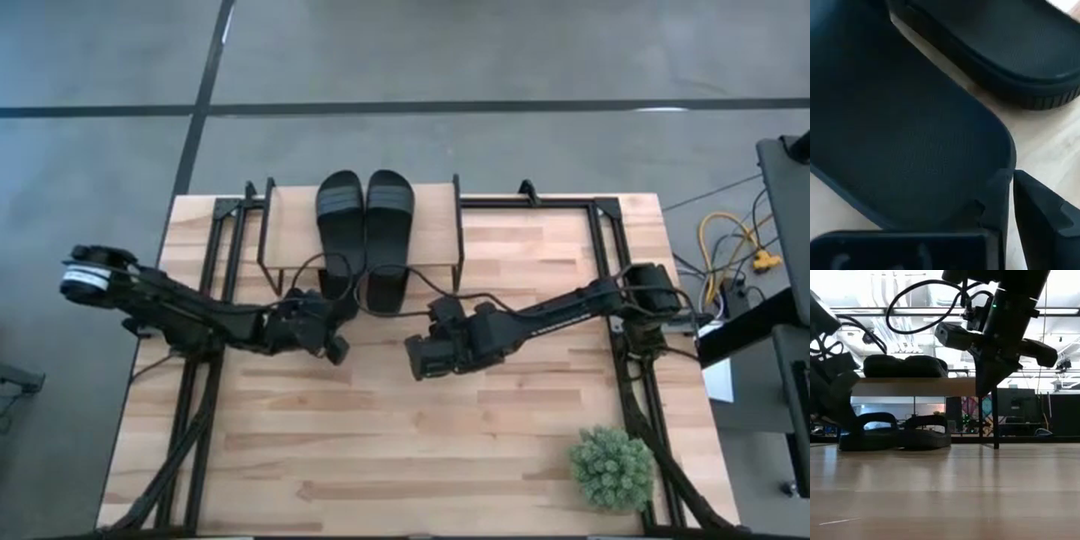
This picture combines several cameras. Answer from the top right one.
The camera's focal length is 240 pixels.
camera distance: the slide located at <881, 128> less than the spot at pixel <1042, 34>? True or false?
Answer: True
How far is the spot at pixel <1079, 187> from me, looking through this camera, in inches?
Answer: The depth is 5.3 in.
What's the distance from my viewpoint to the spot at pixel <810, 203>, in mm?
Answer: Maybe 140 mm.
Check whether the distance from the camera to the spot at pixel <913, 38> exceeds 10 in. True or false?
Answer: False
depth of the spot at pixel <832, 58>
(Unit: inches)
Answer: Close to 6.2 in.
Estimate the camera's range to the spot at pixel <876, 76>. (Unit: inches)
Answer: That's 6.0 in.
